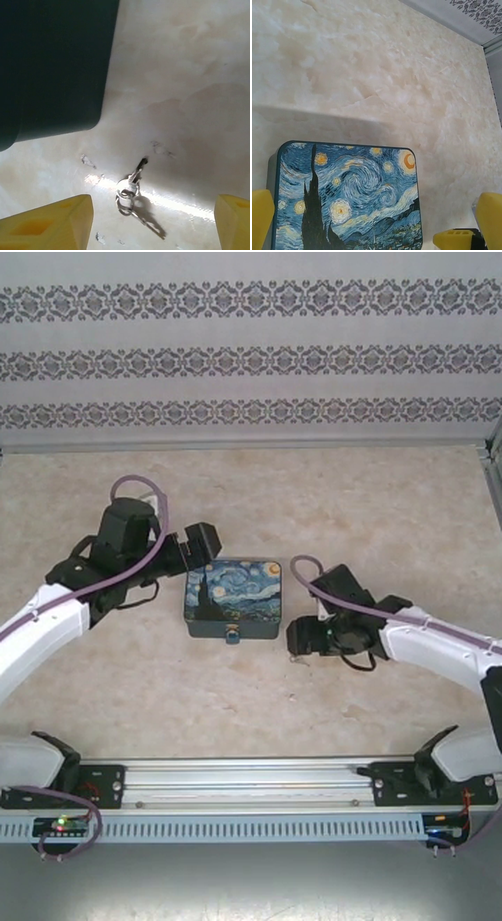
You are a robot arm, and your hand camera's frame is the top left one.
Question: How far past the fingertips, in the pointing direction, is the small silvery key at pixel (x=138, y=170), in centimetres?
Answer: 3.4 centimetres

